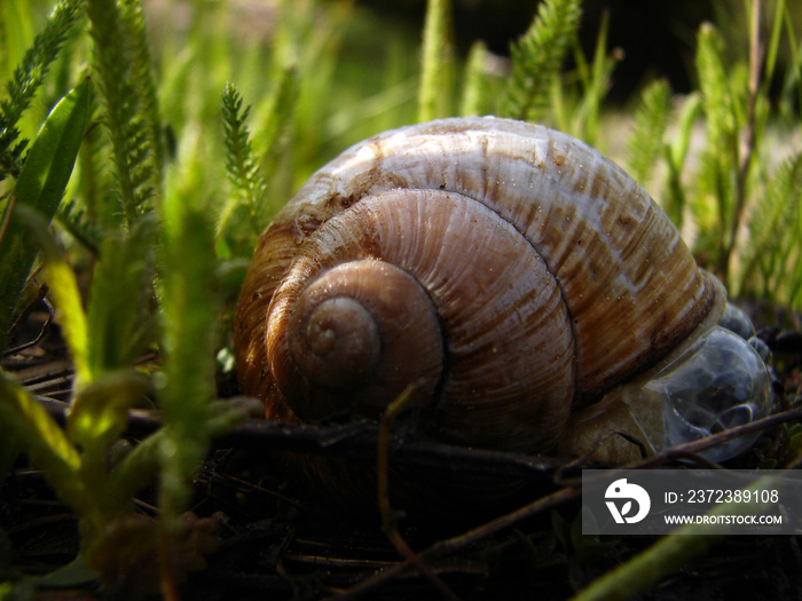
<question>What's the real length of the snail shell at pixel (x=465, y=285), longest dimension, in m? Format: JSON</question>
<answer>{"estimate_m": 0.036}</answer>
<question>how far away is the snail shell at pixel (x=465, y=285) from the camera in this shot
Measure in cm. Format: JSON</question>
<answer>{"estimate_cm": 6.0}</answer>
